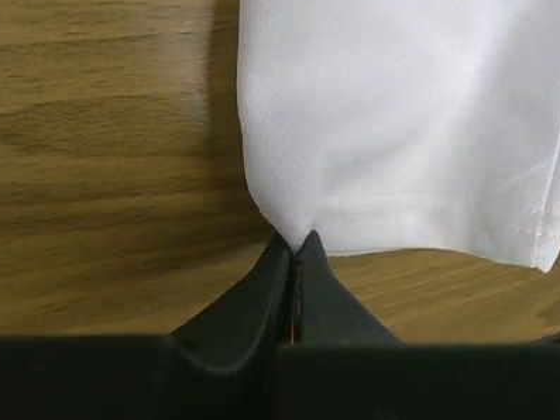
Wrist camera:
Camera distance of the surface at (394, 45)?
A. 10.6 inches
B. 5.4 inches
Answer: B. 5.4 inches
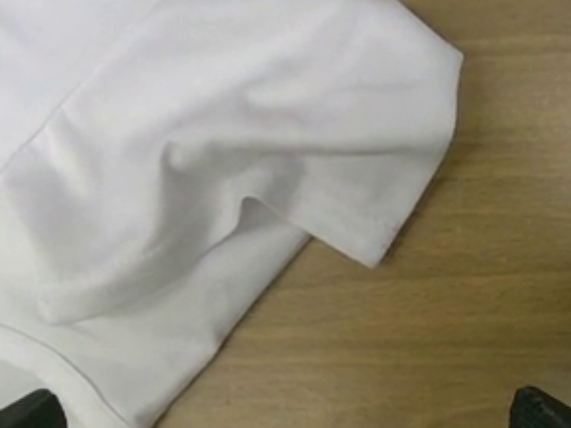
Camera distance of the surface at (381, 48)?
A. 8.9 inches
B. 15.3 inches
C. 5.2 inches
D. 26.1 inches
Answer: A. 8.9 inches
